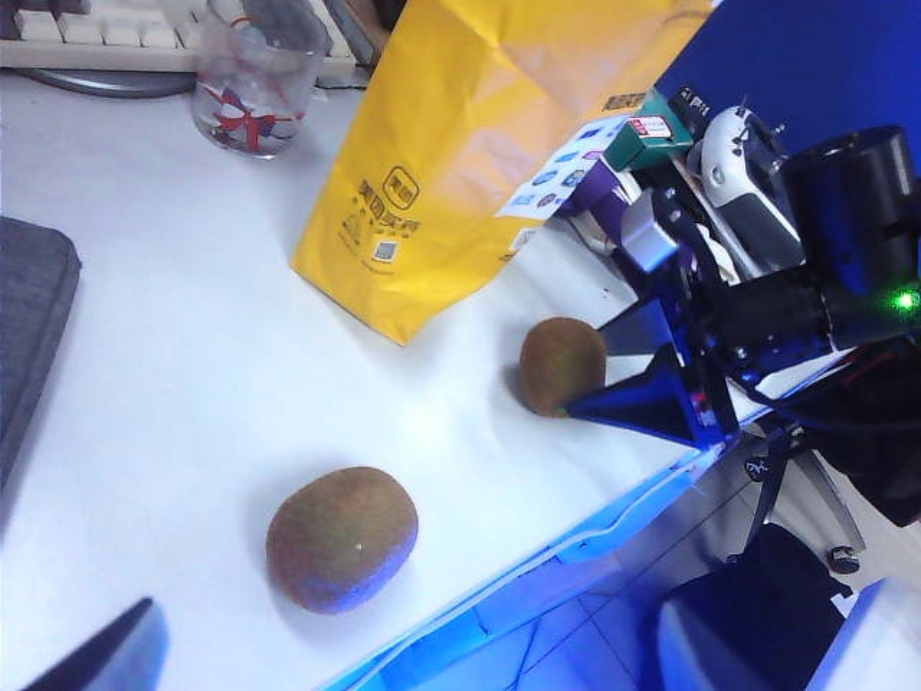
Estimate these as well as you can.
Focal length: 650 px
the kiwifruit seen at 340,539 distance along gripper axis ... 14 centimeters
the yellow paper bag seen at 497,100 distance along gripper axis ... 26 centimeters
the yellow paper bag seen at 497,100 lateral offset from the jaws ... right by 2 centimeters
wrist image vertical delta from the gripper axis to the yellow paper bag seen at 497,100 ... up by 3 centimeters
the kiwifruit seen at 340,539 lateral side vs the fingertips ... left
